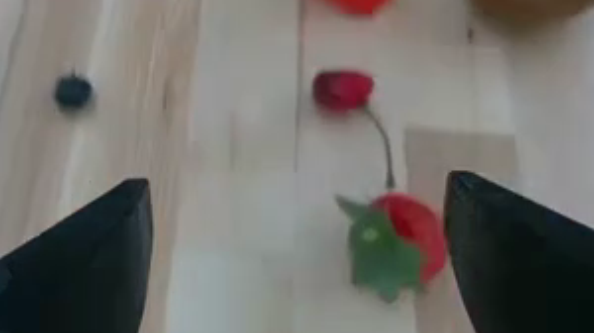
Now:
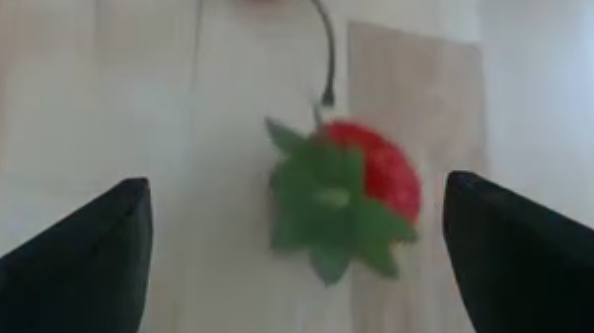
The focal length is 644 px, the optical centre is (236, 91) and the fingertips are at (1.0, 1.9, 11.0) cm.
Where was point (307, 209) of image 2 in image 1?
[365, 251]
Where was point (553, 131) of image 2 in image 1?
[585, 196]
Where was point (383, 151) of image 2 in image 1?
[418, 209]
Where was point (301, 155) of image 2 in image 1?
[362, 218]
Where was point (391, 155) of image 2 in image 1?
[424, 211]
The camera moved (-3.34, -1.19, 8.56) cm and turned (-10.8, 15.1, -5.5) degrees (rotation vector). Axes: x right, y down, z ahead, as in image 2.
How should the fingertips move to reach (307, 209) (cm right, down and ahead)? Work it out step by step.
Same point in image 1: (365, 251)
Lens distortion: small
Corrected for the turn = (365, 251) rotated by (10.8, -15.1, 5.5) degrees = (183, 128)
Shift in x = 183 − 307 = -124 px
Pixels from centre = 183 − 236 = -53 px
Depth = (focal length × move right − pixels from centre × move ahead) ÷ shift = (644 × (-3.34) − (-53) × 8.56) ÷ (-124) = (-2150.96 − (-453.68)) ÷ (-124) = -1697.28 ÷ (-124) = 13.7 cm
Right of the camera = (x − centre x) × depth ÷ focal length = (307 − 236) × 13.7 ÷ 644 = 1.5 cm
Down from the camera = (y − centre y) × depth ÷ focal length = (209 − 91) × 13.7 ÷ 644 = 2.5 cm
From the fingertips = (right, down, depth) − fingertips = (1.5, 2.5, 13.7) − (1.0, 1.9, 11.0) = (0.5, 0.6, 2.7) cm
Between the fingers? no
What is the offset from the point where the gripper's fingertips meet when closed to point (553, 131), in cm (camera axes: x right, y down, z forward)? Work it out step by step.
Same point in image 1: (585, 196)
Lens distortion: small
Corrected for the turn = (585, 196) rotated by (10.8, -15.1, 5.5) degrees = (381, 91)
Shift in x = 381 − 553 = -172 px
Pixels from centre = 381 − 236 = 145 px
Depth = (focal length × move right − pixels from centre × move ahead) ÷ shift = (644 × (-3.34) − 145 × 8.56) ÷ (-172) = (-2150.96 − 1241.2) ÷ (-172) = -3392.16 ÷ (-172) = 19.7 cm
Right of the camera = (x − centre x) × depth ÷ focal length = (553 − 236) × 19.7 ÷ 644 = 9.7 cm
Down from the camera = (y − centre y) × depth ÷ focal length = (131 − 91) × 19.7 ÷ 644 = 1.2 cm
From the fingertips = (right, down, depth) − fingertips = (9.7, 1.2, 19.7) − (1.0, 1.9, 11.0) = (8.7, -0.7, 8.7) cm
Between the fingers? no
